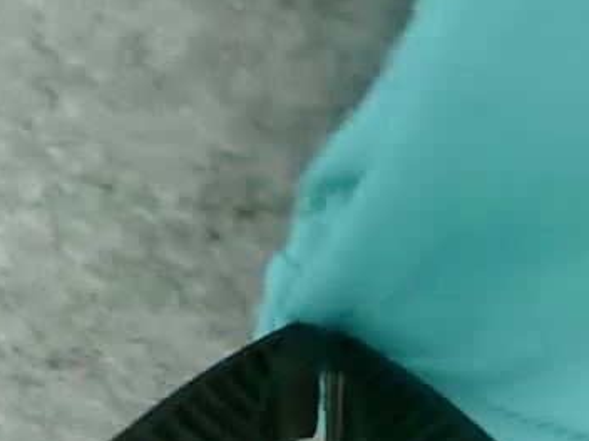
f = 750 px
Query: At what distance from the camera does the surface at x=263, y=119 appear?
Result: 107mm.
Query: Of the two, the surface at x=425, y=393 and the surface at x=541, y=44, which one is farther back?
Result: The surface at x=425, y=393.
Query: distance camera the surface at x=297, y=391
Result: 116mm.
